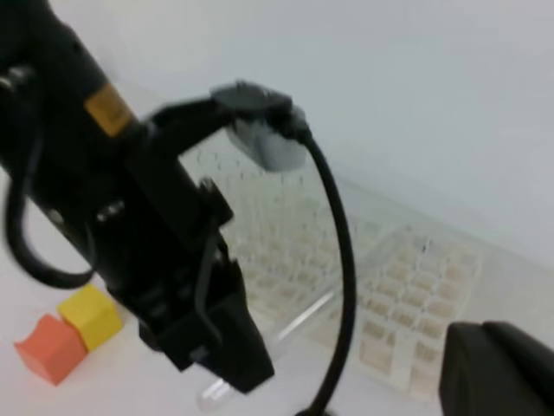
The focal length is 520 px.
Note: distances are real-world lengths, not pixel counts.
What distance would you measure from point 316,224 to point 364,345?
10.9 centimetres

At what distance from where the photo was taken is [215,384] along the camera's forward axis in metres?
0.430

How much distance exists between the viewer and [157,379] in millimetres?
436

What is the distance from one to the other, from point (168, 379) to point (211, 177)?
173 mm

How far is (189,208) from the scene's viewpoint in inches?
9.23

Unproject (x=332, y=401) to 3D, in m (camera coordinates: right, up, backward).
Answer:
(0.051, -0.141, -0.419)

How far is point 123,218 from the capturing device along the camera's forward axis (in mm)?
224

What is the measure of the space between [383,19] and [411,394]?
0.318 meters

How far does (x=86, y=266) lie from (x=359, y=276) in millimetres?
279

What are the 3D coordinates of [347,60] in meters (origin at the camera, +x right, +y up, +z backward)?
(0.078, 0.159, -0.516)

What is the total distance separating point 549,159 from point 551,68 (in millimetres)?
80

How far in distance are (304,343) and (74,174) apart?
29.4cm

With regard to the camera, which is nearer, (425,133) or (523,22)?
(523,22)

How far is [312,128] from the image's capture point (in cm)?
60.1

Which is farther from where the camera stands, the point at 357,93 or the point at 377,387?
the point at 357,93

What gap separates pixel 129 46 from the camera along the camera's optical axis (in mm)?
751

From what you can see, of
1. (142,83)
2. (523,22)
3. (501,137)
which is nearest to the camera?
(523,22)

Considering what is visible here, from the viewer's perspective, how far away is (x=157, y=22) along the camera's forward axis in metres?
0.682

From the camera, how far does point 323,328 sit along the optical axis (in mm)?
438

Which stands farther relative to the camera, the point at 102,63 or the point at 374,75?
the point at 102,63

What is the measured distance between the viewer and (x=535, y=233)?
492 millimetres

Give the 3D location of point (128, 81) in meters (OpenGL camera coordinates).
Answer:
(-0.212, 0.217, -0.806)

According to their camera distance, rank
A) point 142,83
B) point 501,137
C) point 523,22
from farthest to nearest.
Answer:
point 142,83
point 501,137
point 523,22
